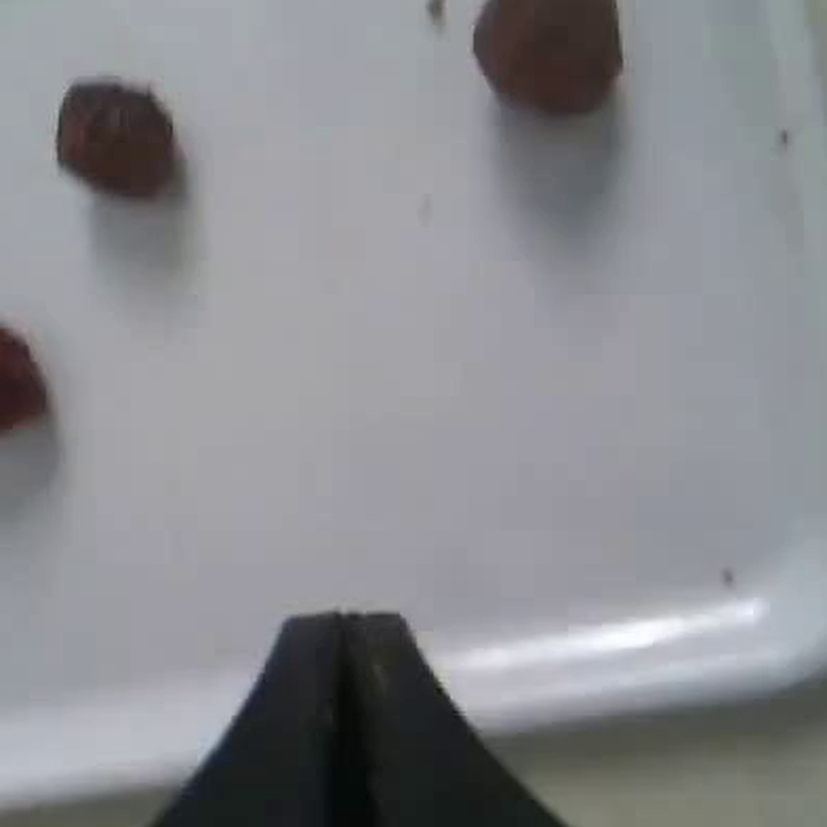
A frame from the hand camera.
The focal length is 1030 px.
Is the white tray near [489, 373] inside 90mm of the manipulator's finger tips? (yes/no)
Answer: no
